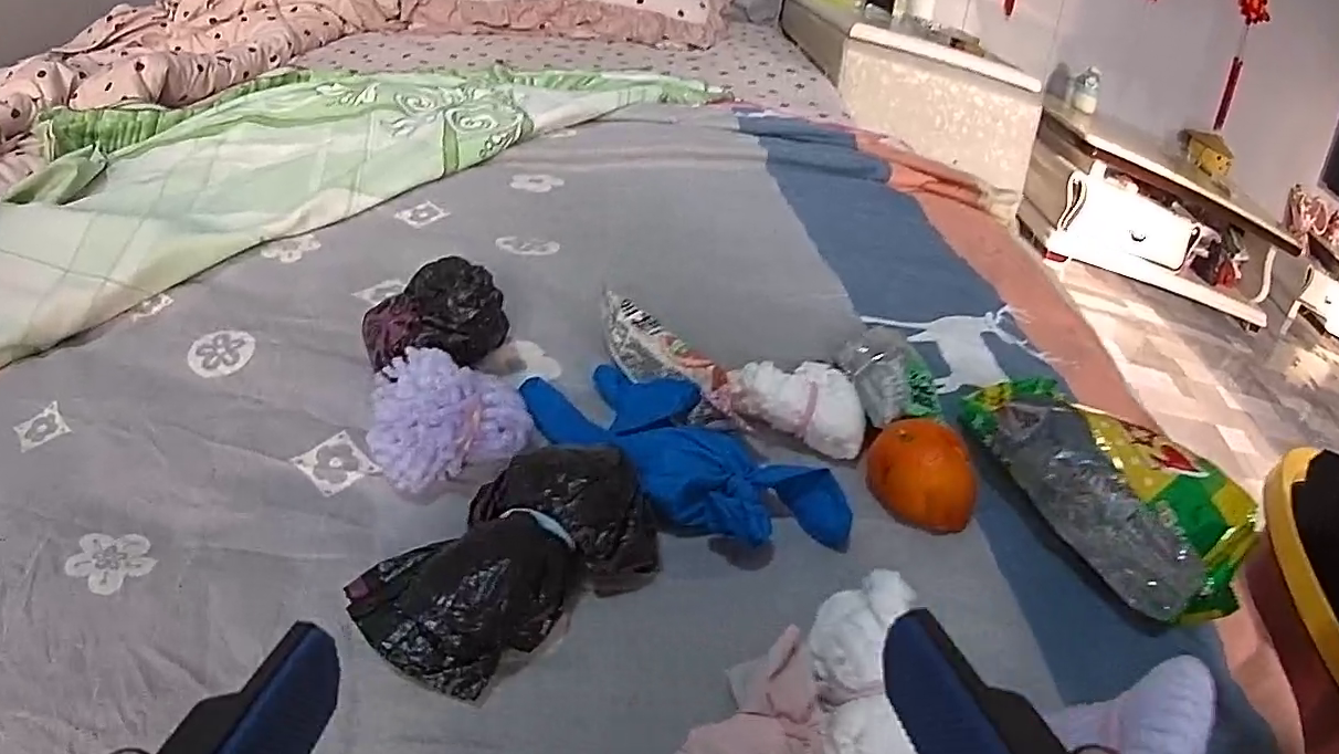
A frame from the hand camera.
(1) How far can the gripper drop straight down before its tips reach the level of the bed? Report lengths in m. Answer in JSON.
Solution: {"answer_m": 0.105}
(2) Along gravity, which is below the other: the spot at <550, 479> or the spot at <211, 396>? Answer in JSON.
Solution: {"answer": "spot at <211, 396>"}
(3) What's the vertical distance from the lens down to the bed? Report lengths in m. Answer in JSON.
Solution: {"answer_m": 0.217}
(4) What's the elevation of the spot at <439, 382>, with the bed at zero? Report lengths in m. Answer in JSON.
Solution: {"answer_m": 0.049}
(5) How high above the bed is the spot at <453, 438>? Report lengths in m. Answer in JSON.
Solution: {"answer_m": 0.022}
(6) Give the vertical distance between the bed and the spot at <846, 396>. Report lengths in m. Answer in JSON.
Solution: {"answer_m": 0.018}
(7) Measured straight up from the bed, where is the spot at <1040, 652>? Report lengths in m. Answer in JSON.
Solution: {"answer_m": 0.000}
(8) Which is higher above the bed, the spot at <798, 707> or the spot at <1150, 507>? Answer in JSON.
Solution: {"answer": "spot at <1150, 507>"}
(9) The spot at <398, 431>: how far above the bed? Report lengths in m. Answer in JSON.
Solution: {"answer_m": 0.027}
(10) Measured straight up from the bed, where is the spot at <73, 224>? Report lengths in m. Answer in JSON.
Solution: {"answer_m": 0.064}
